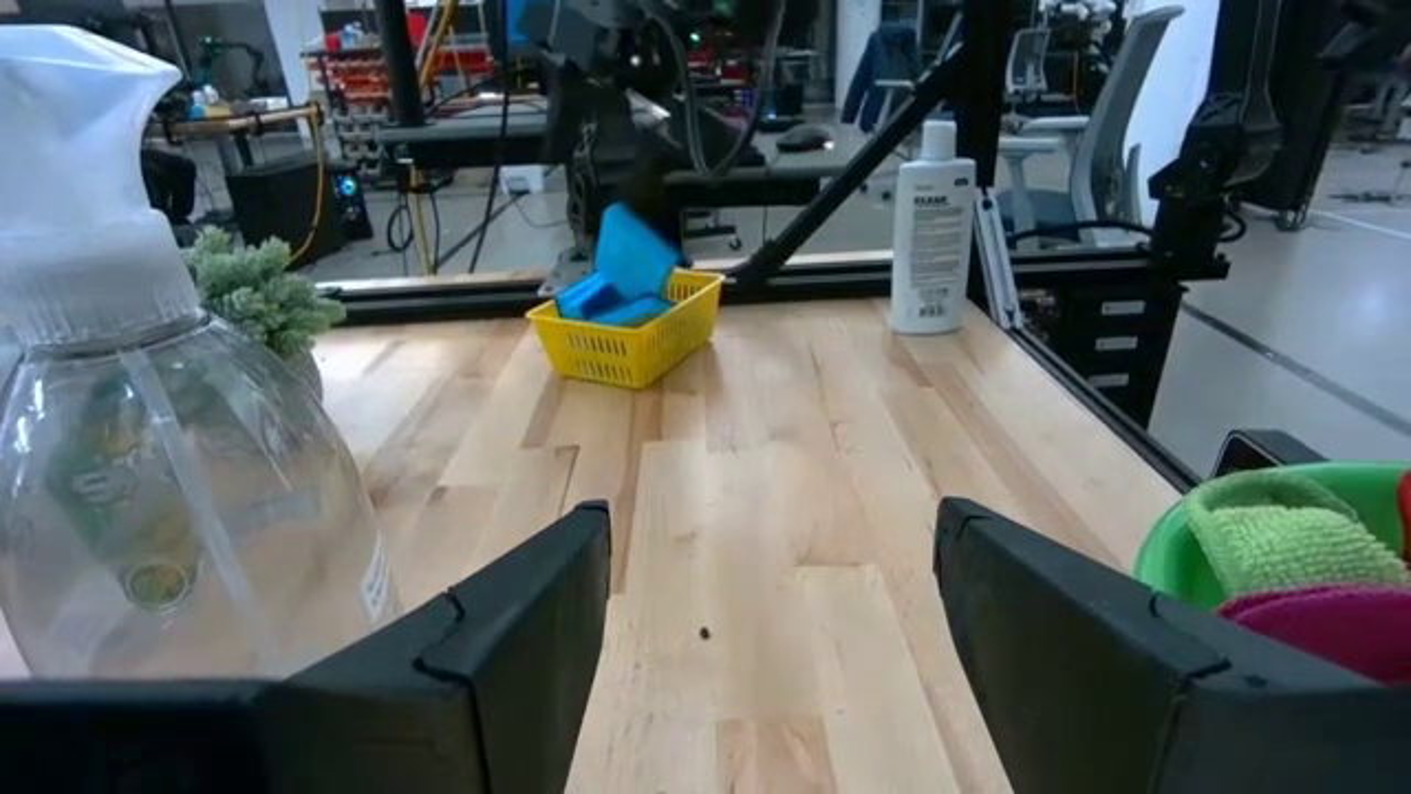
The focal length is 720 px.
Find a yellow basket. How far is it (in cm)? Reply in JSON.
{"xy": [625, 356], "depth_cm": 56.3}
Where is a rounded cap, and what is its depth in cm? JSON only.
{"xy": [938, 140], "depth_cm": 60.7}
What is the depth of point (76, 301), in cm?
14.9
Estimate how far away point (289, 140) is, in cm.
516.3
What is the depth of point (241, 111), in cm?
473.2
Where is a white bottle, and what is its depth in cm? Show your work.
Position in the image: (933, 232)
Opposite edges: (927, 332), (940, 123)
Size in the image = √((940 − 927)² + (332 − 123)²) = 209 px
Real size ≈ 18.2 cm
Distance = focal length × real size / size in the image = 720 × 18.2 / 209 = 62.7 cm
